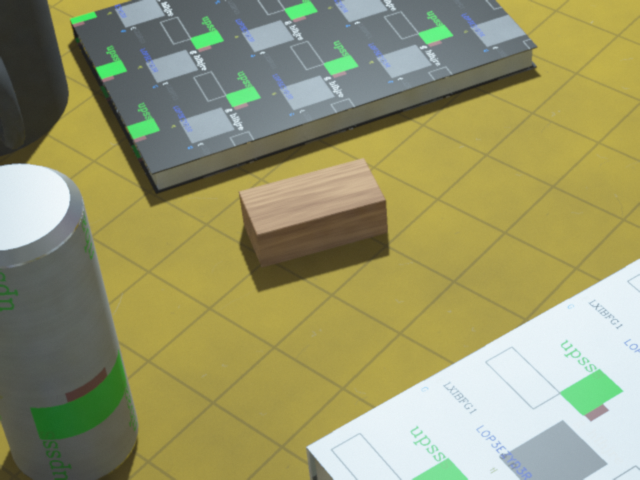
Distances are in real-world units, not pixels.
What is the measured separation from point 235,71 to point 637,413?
299 millimetres

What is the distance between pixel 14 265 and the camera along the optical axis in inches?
20.90

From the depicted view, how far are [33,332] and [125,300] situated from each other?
0.469 feet

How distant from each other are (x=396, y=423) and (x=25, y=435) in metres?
0.144

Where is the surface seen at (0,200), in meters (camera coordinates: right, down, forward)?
(-0.114, -0.014, 0.549)

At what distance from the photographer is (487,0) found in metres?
0.817

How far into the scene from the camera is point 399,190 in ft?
2.412

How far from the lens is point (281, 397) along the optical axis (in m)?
0.649

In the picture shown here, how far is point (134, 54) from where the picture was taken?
31.73 inches

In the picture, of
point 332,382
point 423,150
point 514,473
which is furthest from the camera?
point 423,150

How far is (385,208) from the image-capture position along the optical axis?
0.704m

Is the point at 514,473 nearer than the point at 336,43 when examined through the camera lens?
Yes

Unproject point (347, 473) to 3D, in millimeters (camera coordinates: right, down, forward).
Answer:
(10, 89, 584)

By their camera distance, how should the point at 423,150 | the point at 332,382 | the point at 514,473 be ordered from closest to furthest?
the point at 514,473, the point at 332,382, the point at 423,150

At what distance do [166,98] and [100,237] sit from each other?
3.55 inches

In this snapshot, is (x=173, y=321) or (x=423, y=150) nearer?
(x=173, y=321)

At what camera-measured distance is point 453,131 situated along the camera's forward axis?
0.763 m

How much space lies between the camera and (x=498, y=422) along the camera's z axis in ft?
1.955

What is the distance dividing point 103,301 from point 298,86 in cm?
23.4

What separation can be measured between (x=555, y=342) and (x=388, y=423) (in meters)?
0.079

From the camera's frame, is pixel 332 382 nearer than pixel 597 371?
No

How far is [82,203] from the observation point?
55.0cm

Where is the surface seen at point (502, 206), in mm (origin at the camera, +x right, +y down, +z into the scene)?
(86, -16, 722)
